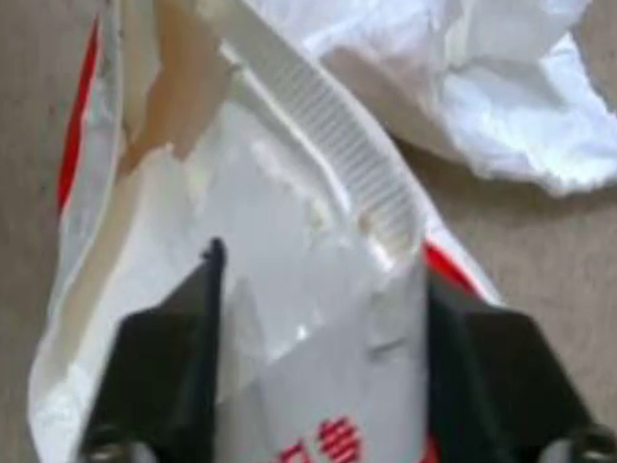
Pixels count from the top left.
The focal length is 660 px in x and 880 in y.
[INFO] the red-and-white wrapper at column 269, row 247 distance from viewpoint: 4.7 inches
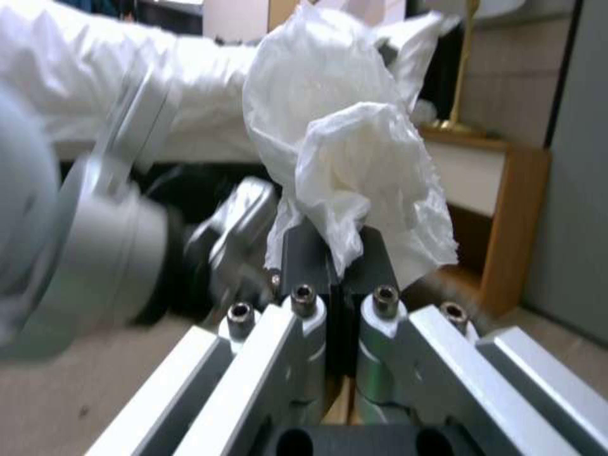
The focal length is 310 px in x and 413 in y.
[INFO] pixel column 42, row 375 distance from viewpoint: 24.1 inches
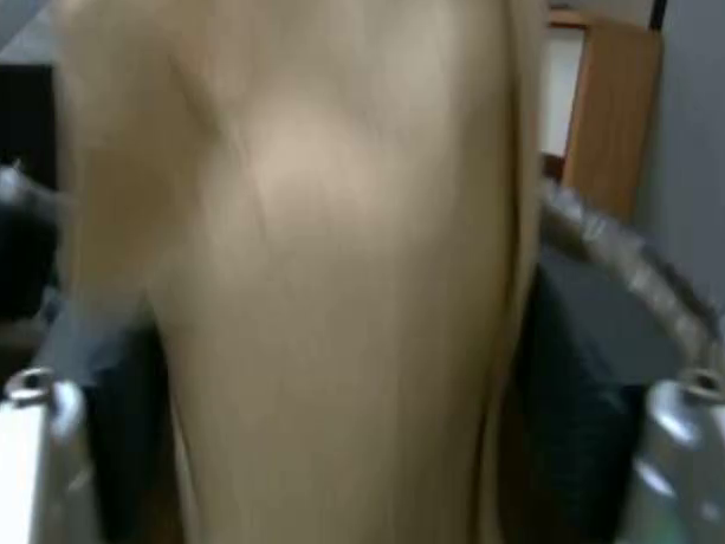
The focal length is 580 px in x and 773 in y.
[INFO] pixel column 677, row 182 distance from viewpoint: 43.4 inches
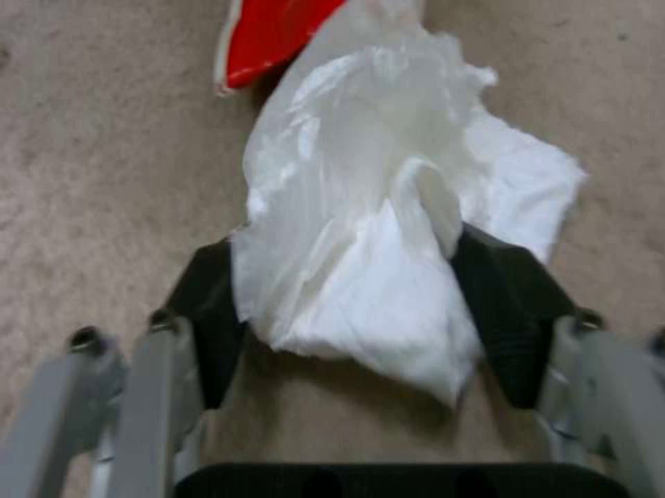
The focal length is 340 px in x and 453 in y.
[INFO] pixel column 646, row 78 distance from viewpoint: 6.5 inches
